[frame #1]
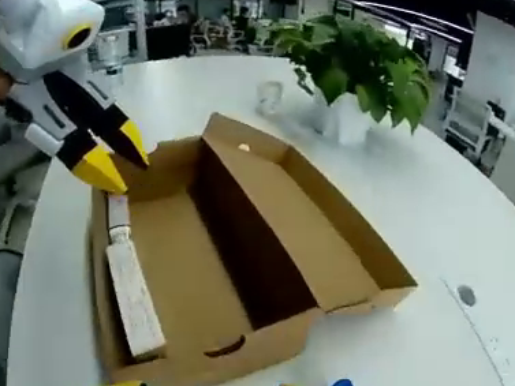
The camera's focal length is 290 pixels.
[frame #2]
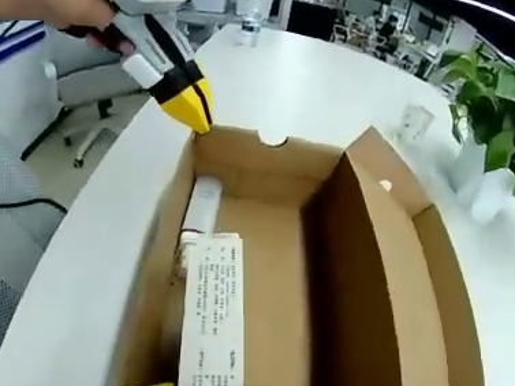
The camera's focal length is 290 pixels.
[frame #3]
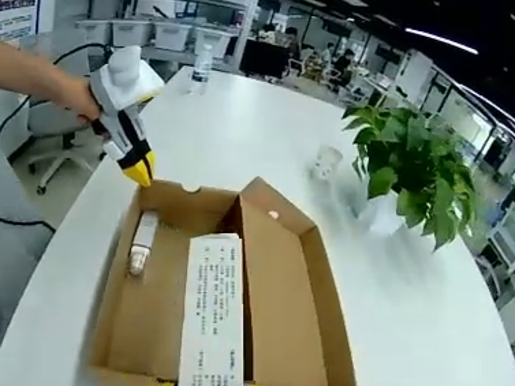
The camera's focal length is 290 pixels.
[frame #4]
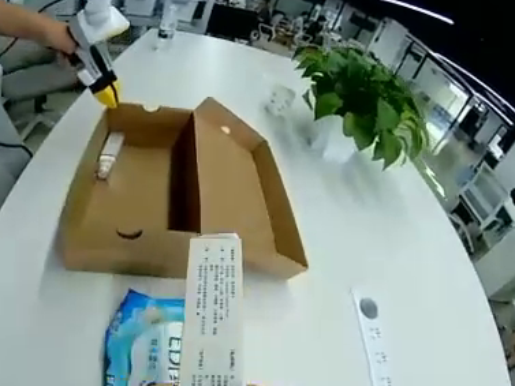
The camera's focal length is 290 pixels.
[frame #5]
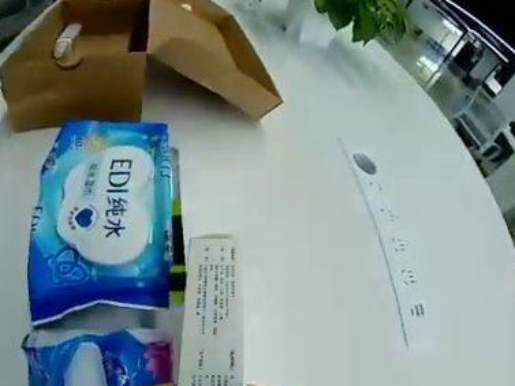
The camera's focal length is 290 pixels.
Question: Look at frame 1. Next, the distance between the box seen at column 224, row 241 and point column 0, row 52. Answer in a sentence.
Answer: The segment joining the box seen at column 224, row 241 and point column 0, row 52 has a length of 31.7 cm.

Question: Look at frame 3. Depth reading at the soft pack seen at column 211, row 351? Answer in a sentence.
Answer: The soft pack seen at column 211, row 351 has a depth from the camera of 10.2 cm.

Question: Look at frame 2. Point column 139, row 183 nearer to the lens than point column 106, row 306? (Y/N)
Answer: N

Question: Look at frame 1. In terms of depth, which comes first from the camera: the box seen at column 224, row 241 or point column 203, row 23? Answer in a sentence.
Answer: Of the box seen at column 224, row 241 and point column 203, row 23, nearest the camera position is the box seen at column 224, row 241.

